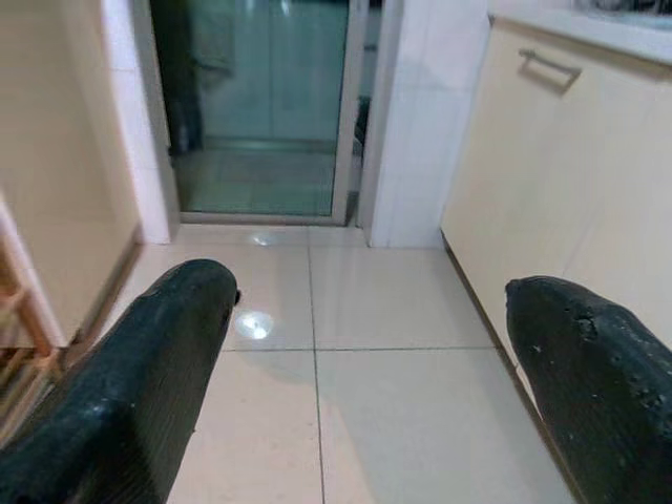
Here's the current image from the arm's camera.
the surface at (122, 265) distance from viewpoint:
114 cm
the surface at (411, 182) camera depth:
120 cm
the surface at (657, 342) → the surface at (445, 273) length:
124 cm
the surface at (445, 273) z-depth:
128 cm
